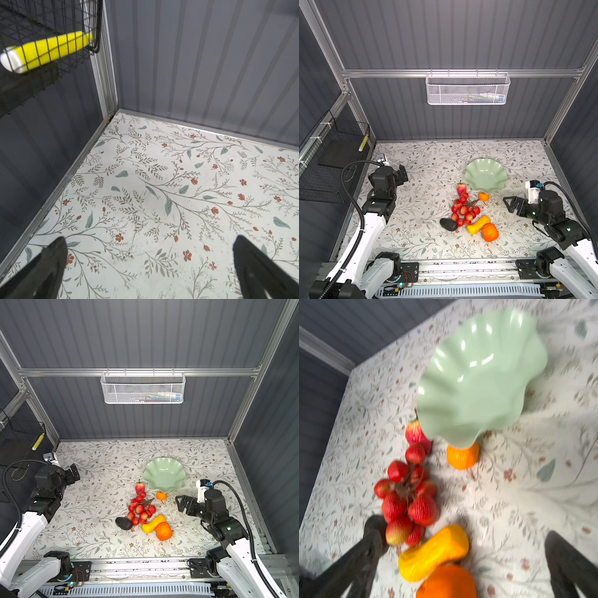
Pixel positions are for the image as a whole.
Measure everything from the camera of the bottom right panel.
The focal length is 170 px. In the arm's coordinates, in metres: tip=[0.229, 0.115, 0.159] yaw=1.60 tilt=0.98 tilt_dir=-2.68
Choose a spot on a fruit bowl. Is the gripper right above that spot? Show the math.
Fruit bowl: pixel (478, 376)
Spot straight below the gripper: (525, 527)
Offset right in the picture ≈ -0.051 m
Offset up in the picture ≈ 0.251 m
Picture right, in the arm's axes = (cos(yaw), sin(yaw)) = (cos(1.60), sin(1.60)) = (-0.029, 1.000)
Picture up, in the arm's axes = (-sin(yaw), cos(yaw)) = (-1.000, -0.029)
Move = offset right × picture right + offset up × picture up = -0.051 × (-0.029, 1.000) + 0.251 × (-1.000, -0.029) = (-0.250, -0.058) m
Target = tip + move = (0.229, 0.115) + (-0.250, -0.058) = (-0.021, 0.057) m
Distance to move = √((-0.250)² + (-0.058)²) = 0.257 m
Lined up (within 0.02 m)? 0.257 ≥ 0.02, so no
